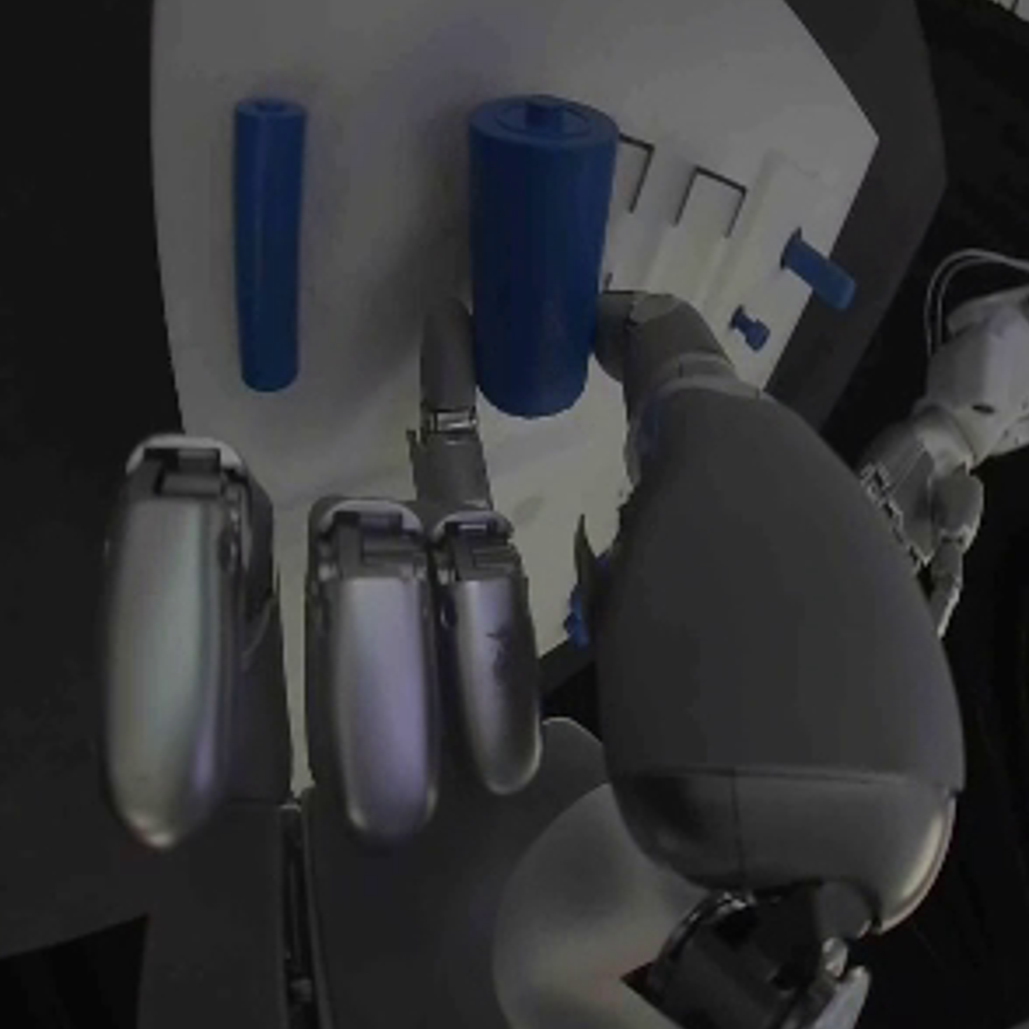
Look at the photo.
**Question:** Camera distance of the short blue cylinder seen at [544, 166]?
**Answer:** 9.0 cm

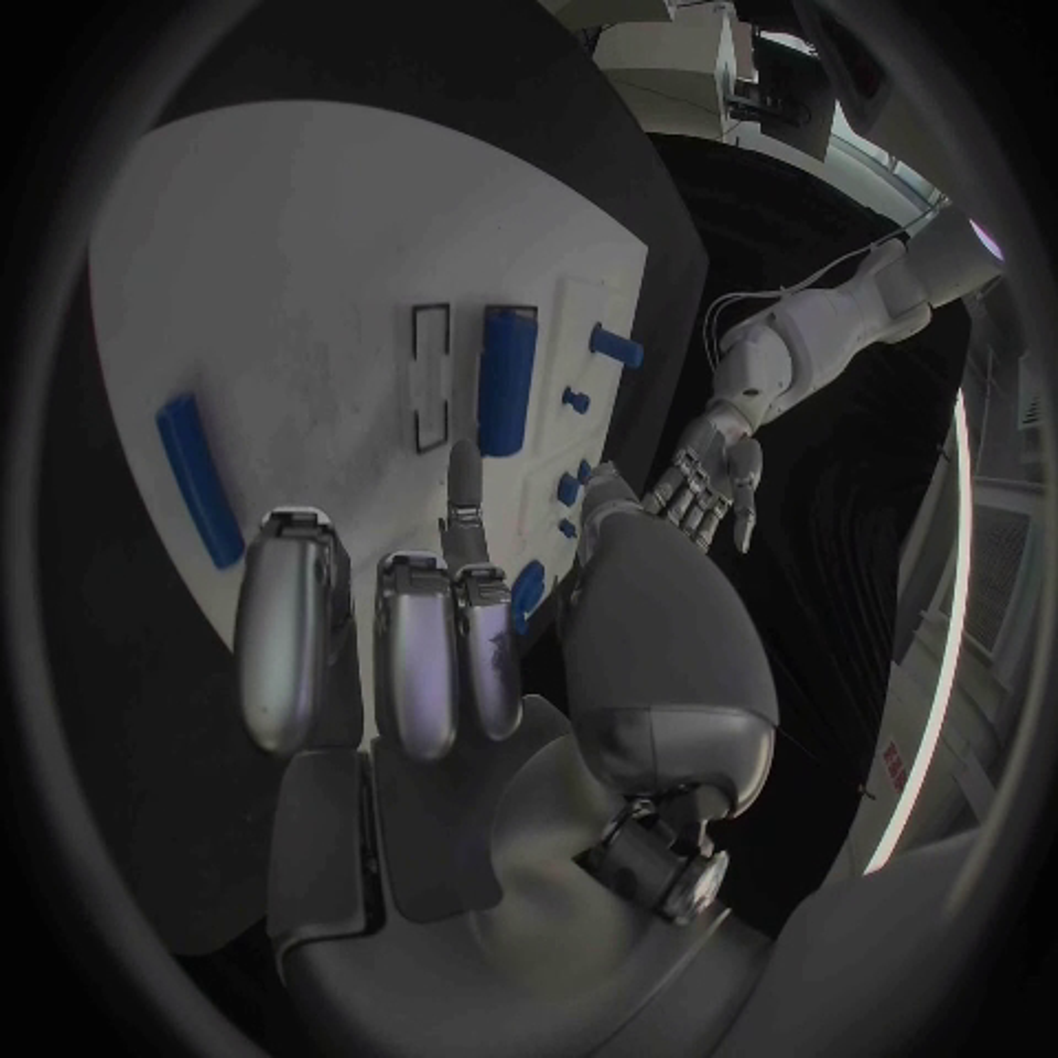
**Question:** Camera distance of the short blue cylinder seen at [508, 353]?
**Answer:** 13.6 cm

